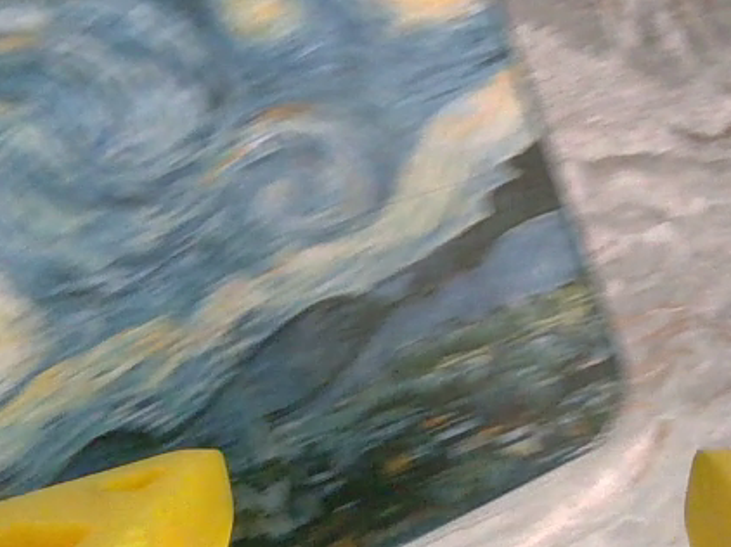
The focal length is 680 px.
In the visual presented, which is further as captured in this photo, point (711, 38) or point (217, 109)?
point (711, 38)

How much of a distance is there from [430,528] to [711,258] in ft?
0.53

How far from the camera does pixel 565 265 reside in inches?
5.45

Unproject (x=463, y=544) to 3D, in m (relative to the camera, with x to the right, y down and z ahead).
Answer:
(0.030, 0.081, 0.206)

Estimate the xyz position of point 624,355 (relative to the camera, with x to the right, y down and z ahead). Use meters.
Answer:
(0.087, 0.028, 0.222)

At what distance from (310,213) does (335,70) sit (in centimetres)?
2.9

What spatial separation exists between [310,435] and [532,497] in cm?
11.4

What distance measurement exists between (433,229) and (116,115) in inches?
2.38

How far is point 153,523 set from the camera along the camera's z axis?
7.7 centimetres

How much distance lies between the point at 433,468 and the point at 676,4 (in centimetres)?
20.4

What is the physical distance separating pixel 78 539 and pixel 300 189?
0.07 m

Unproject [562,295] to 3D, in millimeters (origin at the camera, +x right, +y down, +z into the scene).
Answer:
(41, 5, 138)

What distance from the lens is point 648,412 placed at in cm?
22.2

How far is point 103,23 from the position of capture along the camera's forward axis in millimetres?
123

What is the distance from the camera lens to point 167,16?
0.411 ft

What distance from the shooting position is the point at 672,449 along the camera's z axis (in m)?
0.22

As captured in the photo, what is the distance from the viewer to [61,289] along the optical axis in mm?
119

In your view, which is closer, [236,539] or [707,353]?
[236,539]

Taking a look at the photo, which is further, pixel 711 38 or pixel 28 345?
pixel 711 38

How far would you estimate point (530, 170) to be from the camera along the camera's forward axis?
13.8cm

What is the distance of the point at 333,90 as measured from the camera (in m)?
0.13
